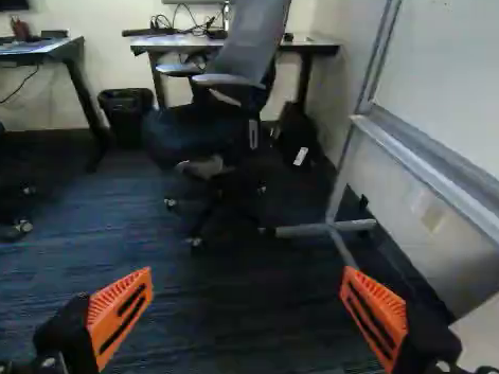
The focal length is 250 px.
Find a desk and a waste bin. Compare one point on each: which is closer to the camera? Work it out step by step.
Desk: pixel (317, 47), depth ≈ 153.3 cm
Waste bin: pixel (124, 116), depth ≈ 188.8 cm
Comparison: 153.3 < 188.8
Closer to the camera: desk
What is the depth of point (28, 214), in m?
1.458
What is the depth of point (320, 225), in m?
1.295
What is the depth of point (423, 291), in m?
1.044
